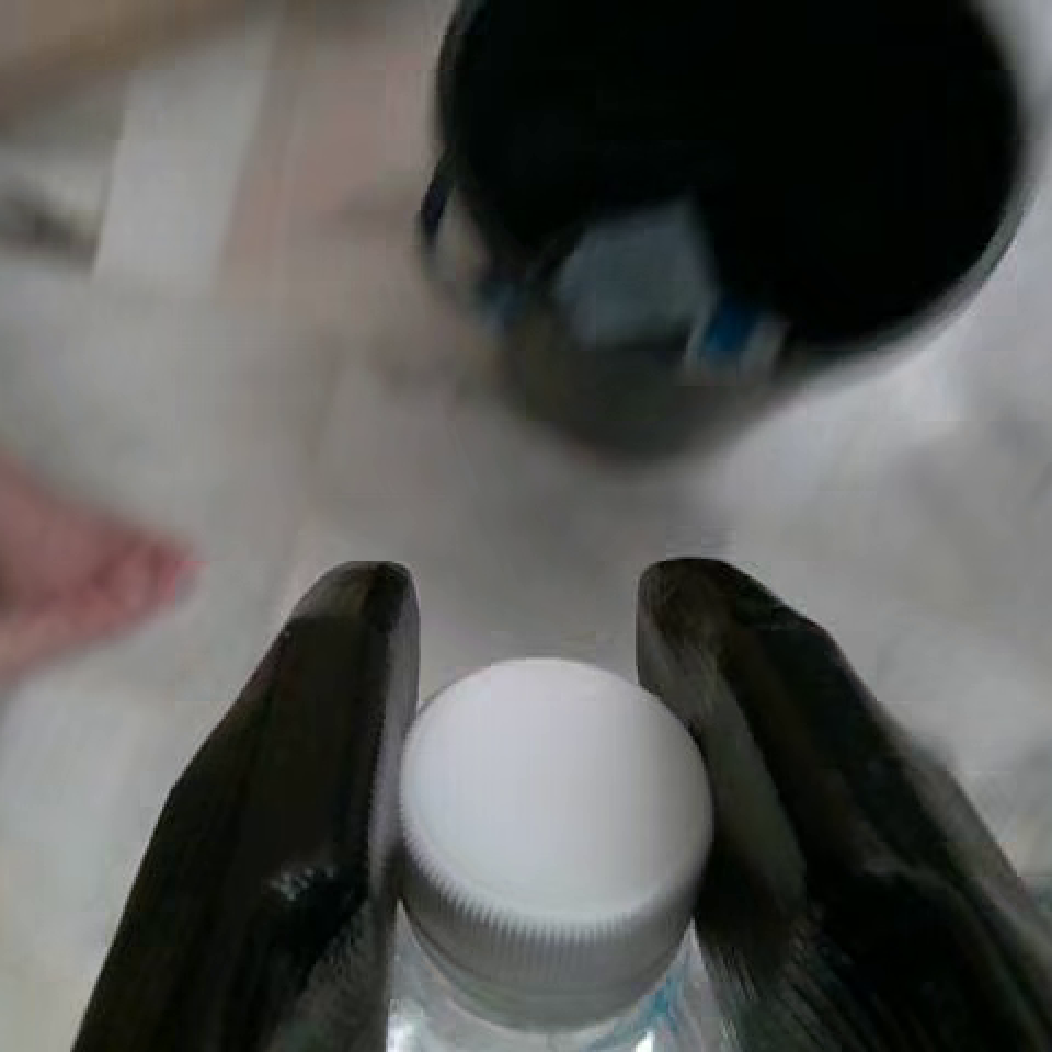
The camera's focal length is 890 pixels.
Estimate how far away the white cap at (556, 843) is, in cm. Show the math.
Actual size: about 2.4 cm
Endpoints: (406, 843), (709, 843)
Apparent size = 709 - 406 = 303 px
Distance = focal length * actual size / apparent size = 890 * 2.4 / 303 = 7.0 cm
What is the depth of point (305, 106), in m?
0.845
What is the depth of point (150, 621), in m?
0.725
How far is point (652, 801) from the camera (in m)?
0.074
